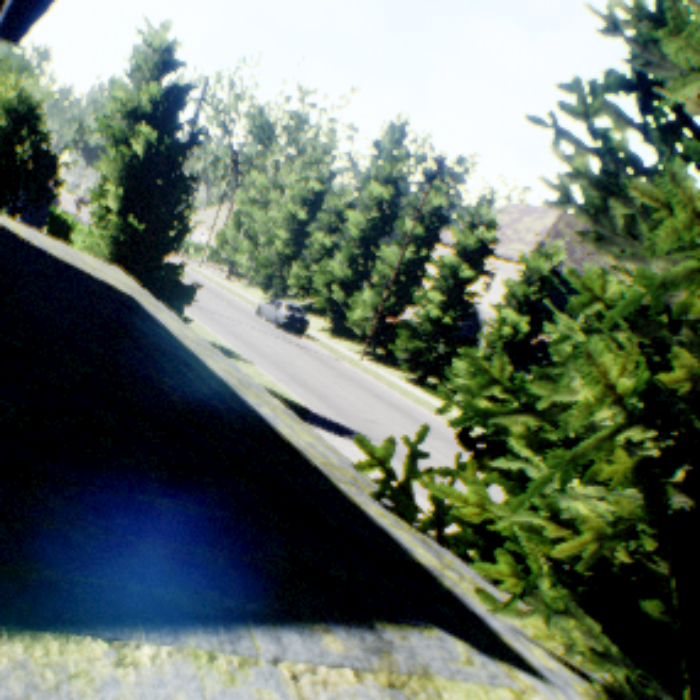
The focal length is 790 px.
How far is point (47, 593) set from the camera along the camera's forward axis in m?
3.11

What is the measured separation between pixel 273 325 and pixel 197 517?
149 feet

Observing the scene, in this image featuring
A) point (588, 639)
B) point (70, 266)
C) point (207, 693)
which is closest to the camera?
point (207, 693)

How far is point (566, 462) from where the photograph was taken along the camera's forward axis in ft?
14.7

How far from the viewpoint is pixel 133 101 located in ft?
84.1

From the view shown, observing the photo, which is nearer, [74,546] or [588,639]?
[74,546]

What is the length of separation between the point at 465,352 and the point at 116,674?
4865mm

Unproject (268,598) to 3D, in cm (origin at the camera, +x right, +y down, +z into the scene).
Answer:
(-42, 126, 386)

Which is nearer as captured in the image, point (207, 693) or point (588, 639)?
point (207, 693)

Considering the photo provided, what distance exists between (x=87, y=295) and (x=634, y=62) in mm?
7215

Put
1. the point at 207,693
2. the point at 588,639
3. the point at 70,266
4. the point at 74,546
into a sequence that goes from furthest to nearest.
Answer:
the point at 70,266 → the point at 588,639 → the point at 74,546 → the point at 207,693

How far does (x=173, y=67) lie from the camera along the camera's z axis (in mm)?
26553

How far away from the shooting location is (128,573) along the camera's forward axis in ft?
11.5

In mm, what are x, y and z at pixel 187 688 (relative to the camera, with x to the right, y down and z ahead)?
(-664, 1389, 3020)

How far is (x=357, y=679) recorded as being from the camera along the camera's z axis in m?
3.62

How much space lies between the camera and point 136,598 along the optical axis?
3.37 metres

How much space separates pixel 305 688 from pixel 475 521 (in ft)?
11.9

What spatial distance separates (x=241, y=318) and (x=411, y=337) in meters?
10.3

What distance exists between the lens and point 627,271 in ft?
19.7

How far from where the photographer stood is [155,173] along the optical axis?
26.6 meters

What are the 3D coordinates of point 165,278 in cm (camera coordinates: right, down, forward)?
(-651, -242, 2697)

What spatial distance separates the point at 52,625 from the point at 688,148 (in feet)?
14.1
